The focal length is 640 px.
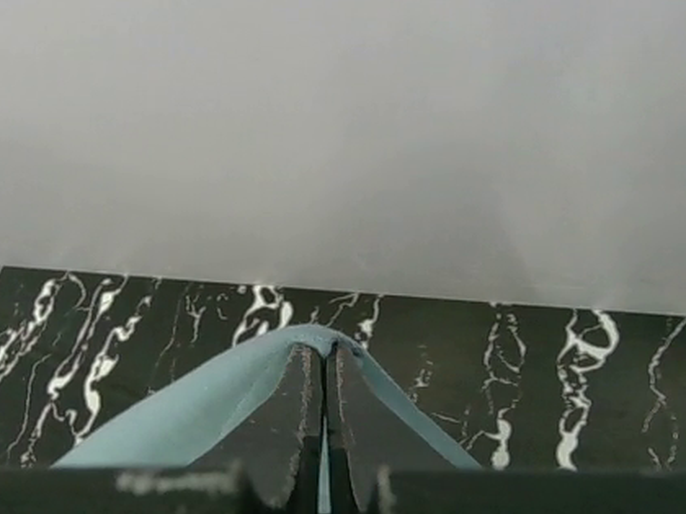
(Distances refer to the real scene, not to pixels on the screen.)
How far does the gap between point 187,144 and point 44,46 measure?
0.074 metres

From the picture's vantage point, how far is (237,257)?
1.394ft

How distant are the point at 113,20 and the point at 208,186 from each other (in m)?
0.118

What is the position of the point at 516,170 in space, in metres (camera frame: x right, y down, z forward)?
(0.071, -0.035, 0.262)

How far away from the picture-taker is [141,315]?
0.500 m

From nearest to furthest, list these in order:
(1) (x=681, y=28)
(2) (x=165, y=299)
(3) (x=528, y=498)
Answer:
(3) (x=528, y=498) < (1) (x=681, y=28) < (2) (x=165, y=299)

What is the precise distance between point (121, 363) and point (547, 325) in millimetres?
313

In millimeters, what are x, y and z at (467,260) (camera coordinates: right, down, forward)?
(67, 2, 345)

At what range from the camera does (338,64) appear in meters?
0.231

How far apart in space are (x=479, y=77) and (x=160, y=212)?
0.778 feet

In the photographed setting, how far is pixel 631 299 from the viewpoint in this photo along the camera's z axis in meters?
0.336

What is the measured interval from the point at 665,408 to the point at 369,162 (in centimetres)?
19.1

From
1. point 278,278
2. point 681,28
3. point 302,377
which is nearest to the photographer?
point 302,377

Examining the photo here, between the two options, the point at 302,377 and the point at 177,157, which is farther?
the point at 177,157

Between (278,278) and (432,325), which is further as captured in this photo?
(278,278)

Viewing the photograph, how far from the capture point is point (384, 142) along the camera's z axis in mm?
268

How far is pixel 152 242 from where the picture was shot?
444 mm

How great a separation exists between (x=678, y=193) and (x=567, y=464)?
5.85 inches

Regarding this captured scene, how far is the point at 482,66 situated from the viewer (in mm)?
214

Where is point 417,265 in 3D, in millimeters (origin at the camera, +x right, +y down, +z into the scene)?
(42, 5, 367)

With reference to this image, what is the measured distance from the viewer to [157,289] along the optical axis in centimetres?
50.6

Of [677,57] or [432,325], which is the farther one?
[432,325]

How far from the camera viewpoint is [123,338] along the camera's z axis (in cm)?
49.6
